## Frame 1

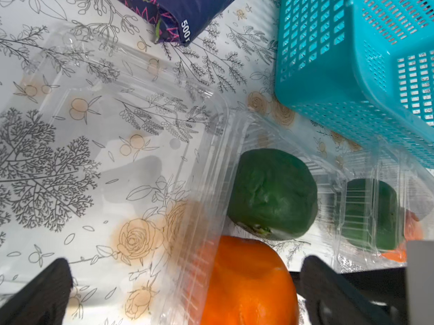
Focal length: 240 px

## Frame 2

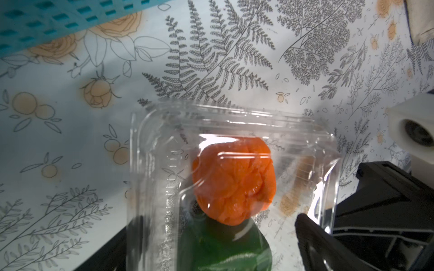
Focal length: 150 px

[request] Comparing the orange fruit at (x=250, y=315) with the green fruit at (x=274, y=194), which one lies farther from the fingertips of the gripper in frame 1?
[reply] The green fruit.
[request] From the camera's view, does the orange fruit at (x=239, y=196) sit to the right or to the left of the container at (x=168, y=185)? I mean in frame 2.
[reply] Right.
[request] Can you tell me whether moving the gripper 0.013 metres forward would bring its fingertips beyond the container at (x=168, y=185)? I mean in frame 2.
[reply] No.
